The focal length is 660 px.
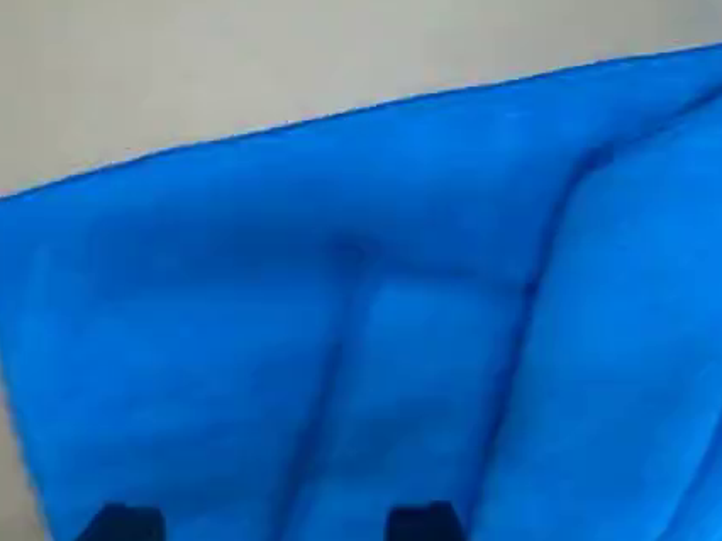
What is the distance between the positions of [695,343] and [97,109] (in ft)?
0.654

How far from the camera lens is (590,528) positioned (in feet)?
0.728

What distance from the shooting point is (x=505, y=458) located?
0.706 ft

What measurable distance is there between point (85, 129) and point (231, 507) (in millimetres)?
129

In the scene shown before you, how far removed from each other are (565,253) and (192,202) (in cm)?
11.4

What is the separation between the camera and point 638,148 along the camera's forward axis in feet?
0.663

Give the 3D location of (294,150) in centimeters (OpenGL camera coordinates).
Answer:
(-2.0, 3.5, -19.6)

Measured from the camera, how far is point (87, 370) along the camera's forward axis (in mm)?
201

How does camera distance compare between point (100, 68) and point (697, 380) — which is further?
point (697, 380)

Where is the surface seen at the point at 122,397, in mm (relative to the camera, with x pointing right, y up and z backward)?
(-76, -41, -203)

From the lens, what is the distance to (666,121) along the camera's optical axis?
0.667 ft

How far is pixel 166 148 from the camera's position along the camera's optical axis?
0.648 feet

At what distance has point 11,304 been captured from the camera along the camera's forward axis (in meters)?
0.197

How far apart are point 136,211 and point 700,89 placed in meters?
0.171

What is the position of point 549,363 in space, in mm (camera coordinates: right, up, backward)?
(60, -30, -211)

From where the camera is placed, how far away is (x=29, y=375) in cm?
20.0

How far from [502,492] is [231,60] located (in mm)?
162

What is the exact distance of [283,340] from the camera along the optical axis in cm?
20.4

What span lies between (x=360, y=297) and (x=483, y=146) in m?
0.058
